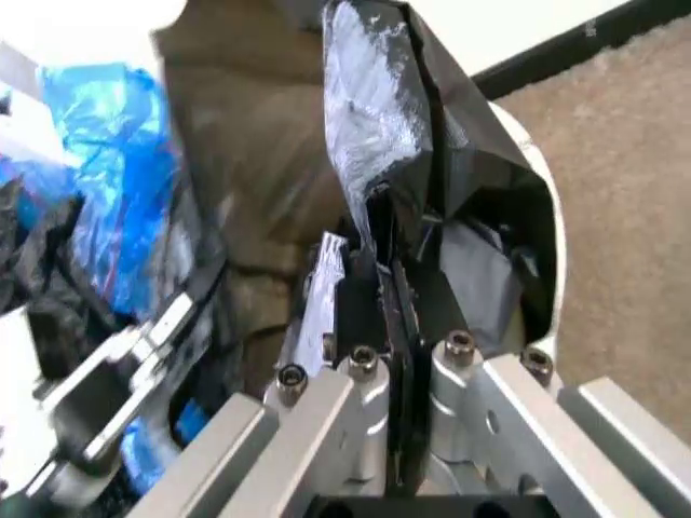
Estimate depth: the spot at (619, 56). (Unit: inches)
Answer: 18.8 in
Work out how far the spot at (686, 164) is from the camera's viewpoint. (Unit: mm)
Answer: 410 mm
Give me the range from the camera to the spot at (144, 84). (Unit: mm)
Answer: 607 mm
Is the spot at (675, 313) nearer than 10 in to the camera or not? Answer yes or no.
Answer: no
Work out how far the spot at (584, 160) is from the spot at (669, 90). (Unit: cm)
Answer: 10.7 cm
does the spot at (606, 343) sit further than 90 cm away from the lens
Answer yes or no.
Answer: no
